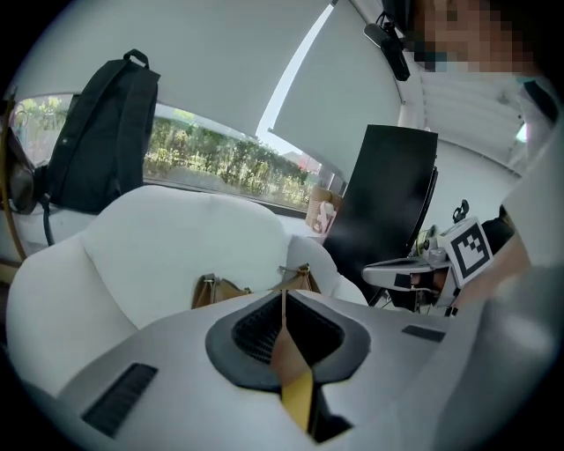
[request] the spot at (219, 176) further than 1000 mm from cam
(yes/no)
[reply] No
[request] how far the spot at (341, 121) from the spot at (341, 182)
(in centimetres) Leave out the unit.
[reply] 51.2
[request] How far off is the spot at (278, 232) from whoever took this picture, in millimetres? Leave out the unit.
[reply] 363
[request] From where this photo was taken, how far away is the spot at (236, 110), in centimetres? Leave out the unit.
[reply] 44.5
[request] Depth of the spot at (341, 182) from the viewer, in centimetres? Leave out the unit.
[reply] 109.3
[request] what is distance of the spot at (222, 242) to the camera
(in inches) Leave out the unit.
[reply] 10.1
